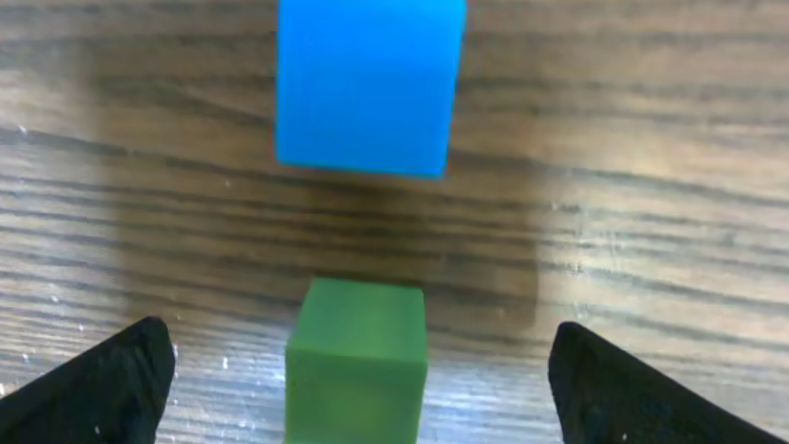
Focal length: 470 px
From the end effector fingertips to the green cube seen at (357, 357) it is 1.6 cm.
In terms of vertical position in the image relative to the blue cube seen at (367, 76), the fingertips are further down.
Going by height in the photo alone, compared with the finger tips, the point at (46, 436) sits lower.
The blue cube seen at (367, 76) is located 5.8 cm from the end effector's fingertips.
